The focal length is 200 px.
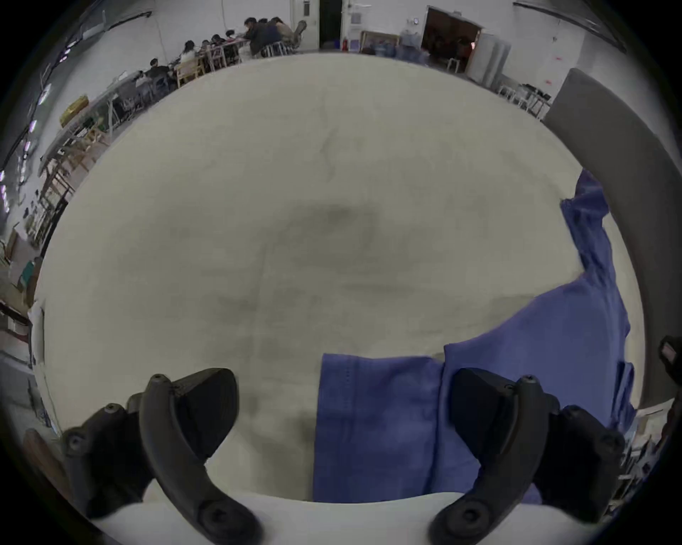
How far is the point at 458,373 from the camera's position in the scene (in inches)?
3.35

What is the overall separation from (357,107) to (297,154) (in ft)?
0.480

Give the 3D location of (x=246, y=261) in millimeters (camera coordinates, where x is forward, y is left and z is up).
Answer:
(120, 61, 8)

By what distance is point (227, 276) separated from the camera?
11.9 centimetres

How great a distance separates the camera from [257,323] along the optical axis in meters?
0.112

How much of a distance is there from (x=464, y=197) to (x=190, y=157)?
301mm

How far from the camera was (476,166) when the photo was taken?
178 millimetres

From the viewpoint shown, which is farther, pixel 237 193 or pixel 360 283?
pixel 237 193

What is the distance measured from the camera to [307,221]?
133 mm

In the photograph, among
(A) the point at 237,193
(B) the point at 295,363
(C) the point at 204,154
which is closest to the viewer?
(B) the point at 295,363

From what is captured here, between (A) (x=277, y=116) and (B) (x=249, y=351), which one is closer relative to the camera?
(B) (x=249, y=351)

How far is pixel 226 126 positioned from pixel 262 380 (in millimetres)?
300

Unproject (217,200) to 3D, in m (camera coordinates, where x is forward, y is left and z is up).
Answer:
(0.141, 0.102, 0.061)

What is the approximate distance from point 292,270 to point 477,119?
0.443 metres

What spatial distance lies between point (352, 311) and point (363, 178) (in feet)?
0.353

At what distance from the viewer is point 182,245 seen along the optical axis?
12.6 centimetres

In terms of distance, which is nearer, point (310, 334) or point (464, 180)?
point (310, 334)

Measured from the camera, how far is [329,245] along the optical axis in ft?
0.420

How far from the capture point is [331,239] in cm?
12.9

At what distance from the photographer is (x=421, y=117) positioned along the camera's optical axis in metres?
0.220

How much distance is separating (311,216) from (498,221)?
165 millimetres

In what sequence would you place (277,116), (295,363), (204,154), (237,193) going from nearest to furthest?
(295,363) → (237,193) → (204,154) → (277,116)

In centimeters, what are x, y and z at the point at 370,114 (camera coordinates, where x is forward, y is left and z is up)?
(20.9, -3.8, 20.6)
